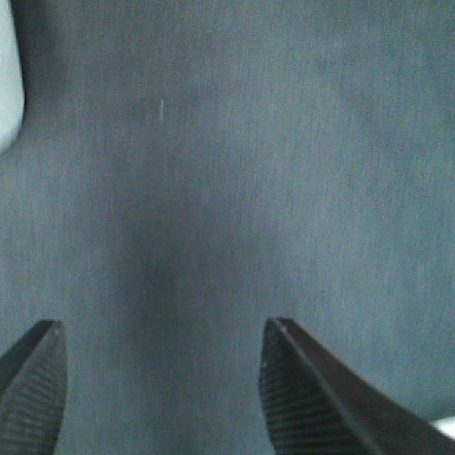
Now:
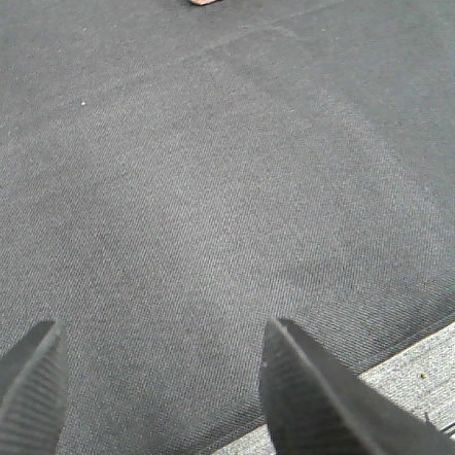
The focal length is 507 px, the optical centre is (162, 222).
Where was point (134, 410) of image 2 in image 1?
[163, 447]
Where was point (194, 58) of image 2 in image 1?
[295, 65]
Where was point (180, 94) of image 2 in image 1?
[270, 113]
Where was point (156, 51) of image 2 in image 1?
[255, 48]
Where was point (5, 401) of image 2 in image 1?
on the gripper
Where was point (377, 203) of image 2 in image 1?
[440, 290]
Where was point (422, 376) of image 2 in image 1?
out of view
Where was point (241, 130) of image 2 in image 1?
[325, 174]
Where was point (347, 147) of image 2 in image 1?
[431, 219]
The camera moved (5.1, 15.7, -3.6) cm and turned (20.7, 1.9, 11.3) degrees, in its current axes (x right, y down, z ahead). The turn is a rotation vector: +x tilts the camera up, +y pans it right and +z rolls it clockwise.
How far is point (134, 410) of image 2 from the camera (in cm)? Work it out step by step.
Same point in image 1: (163, 447)
Lens distortion: small
Without the rotation = (163, 447) rotated by (-20.7, -1.9, -11.3) degrees = (222, 716)
Parallax in y = 716 - 410 = 306 px
Pixels from centre = 716 - 222 = 494 px
Depth = (focal length * move down - pixels from centre * move ahead) / parallax = (507 * 15.7 - 494 * (-3.6)) / 306 = (7959.9 - (-1778.4)) / 306 = 9738.3 / 306 = 31.8 cm
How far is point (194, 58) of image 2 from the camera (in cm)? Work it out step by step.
Same point in image 1: (295, 65)
Lens distortion: small
Without the rotation = (295, 65) rotated by (-20.7, -1.9, -11.3) degrees = (257, 232)
Parallax in y = 232 - 58 = 174 px
Pixels from centre = 232 - 222 = 10 px
Depth = (focal length * move down - pixels from centre * move ahead) / parallax = (507 * 15.7 - 10 * (-3.6)) / 174 = (7959.9 - (-36)) / 174 = 7995.9 / 174 = 46.0 cm
